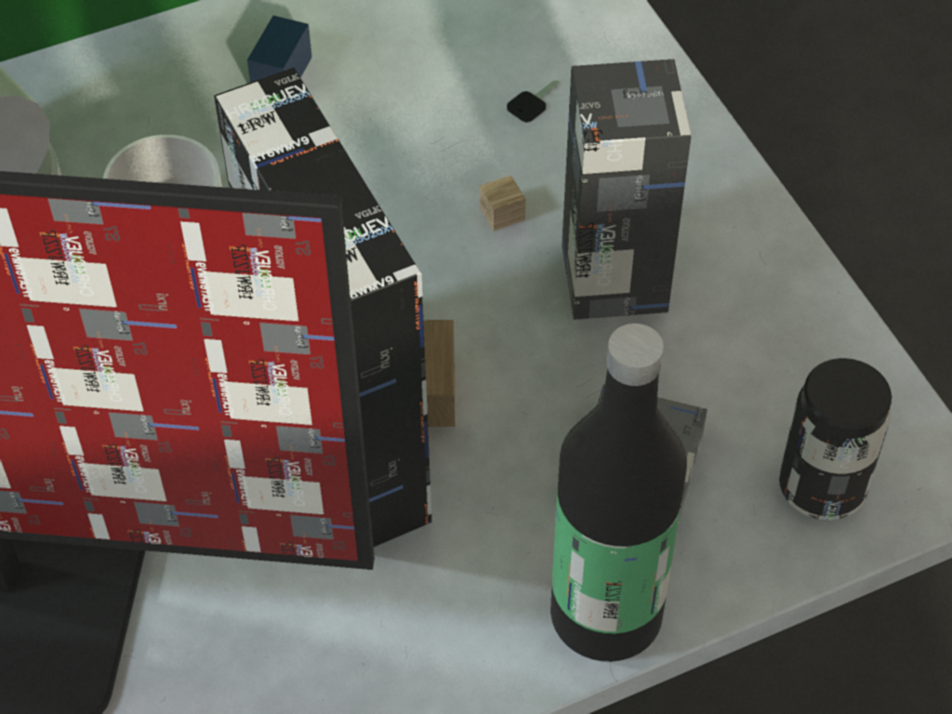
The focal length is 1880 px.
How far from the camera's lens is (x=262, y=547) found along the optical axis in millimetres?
1163

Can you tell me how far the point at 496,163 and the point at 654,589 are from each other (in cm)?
45.2

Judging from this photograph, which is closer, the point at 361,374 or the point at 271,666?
the point at 361,374

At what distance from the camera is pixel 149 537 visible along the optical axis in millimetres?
1168

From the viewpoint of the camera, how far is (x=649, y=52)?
1582 mm

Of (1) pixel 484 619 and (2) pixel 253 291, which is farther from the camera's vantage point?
(1) pixel 484 619

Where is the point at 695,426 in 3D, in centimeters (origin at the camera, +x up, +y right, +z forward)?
(-4.9, 15.5, 132.2)

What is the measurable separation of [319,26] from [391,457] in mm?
521

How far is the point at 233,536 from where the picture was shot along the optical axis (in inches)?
45.52

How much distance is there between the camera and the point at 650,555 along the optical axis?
1.14 meters

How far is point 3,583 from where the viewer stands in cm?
125.7

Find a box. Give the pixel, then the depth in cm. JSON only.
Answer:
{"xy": [624, 187], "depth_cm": 129.7}

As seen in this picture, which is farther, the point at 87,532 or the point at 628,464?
the point at 87,532

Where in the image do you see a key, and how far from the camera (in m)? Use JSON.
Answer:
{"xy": [530, 103], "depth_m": 1.543}

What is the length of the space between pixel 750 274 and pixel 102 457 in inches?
22.14

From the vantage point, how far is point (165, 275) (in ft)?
3.12

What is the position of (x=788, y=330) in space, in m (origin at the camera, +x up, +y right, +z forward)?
(0.020, 0.234, 1.408)

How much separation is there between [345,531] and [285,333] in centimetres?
19.8

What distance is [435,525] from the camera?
4.294ft
